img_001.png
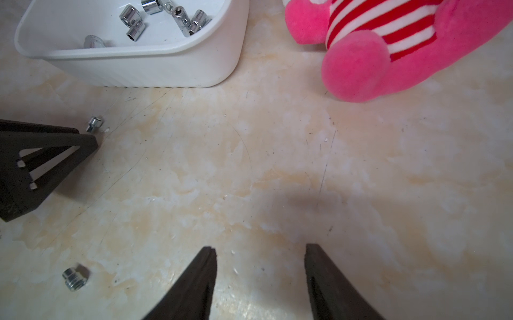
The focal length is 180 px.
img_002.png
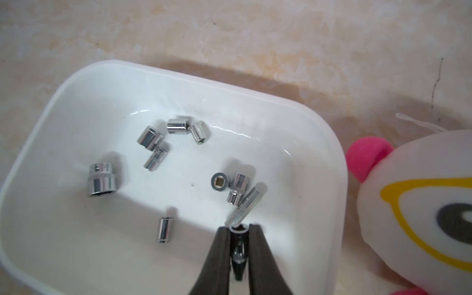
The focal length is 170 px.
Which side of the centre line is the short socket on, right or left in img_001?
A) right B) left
B)
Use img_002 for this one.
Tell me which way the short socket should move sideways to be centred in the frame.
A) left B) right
B)
